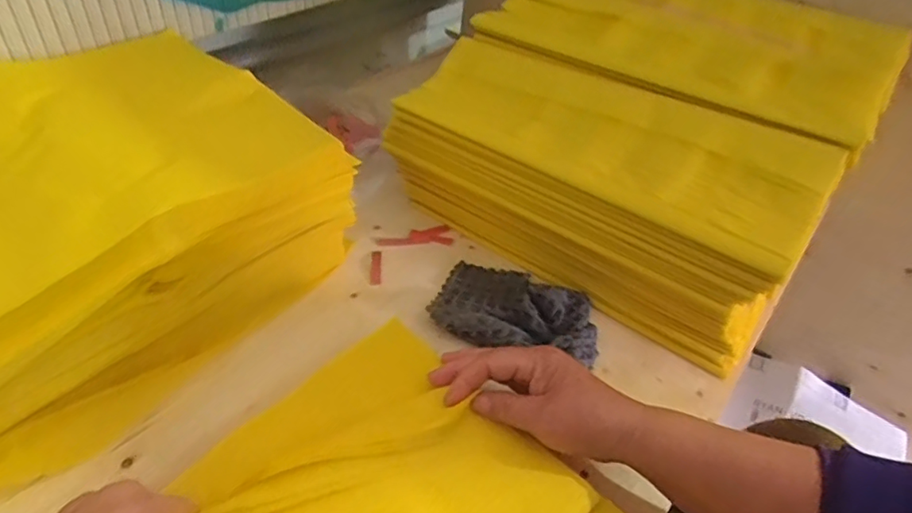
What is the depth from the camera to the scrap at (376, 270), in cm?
54.8
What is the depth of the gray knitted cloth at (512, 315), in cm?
50.4
